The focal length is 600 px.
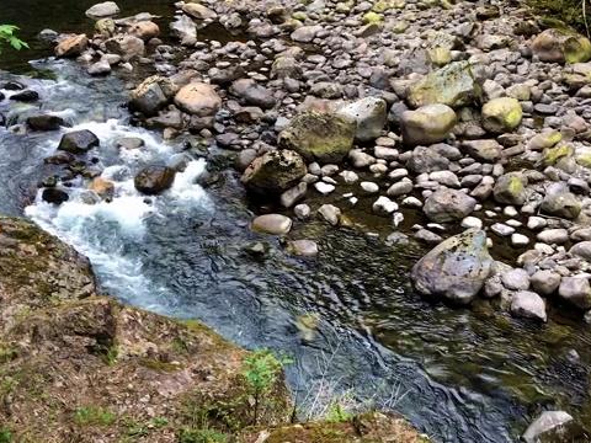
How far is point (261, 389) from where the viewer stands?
10.2 feet

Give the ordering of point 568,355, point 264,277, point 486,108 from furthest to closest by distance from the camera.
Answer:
point 486,108
point 264,277
point 568,355

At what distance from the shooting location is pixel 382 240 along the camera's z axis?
6430 mm

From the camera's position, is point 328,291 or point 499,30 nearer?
point 328,291

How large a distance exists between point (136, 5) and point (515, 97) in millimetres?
9382

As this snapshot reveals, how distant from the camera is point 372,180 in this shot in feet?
24.4

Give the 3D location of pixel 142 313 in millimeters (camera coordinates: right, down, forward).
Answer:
(-956, 574, 3798)

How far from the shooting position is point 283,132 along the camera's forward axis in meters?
7.76

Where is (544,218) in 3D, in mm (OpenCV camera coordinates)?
(2773, -34, 6530)

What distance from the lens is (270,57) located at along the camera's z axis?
11.0m

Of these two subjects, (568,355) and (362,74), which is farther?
(362,74)

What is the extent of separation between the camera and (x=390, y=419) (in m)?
2.63

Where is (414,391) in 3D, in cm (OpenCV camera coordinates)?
(95, 136, 473)

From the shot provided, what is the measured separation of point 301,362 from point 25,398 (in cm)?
251

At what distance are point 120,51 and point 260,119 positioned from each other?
385 centimetres

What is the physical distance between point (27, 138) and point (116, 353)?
5778mm

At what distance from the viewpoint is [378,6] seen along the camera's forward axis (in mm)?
12460

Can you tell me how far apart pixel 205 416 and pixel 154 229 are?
3.98 m

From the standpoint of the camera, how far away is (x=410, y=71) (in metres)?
9.54

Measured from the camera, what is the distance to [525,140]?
25.5ft

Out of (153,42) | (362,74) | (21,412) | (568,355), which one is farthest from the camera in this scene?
(153,42)

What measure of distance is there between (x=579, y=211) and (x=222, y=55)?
23.2ft
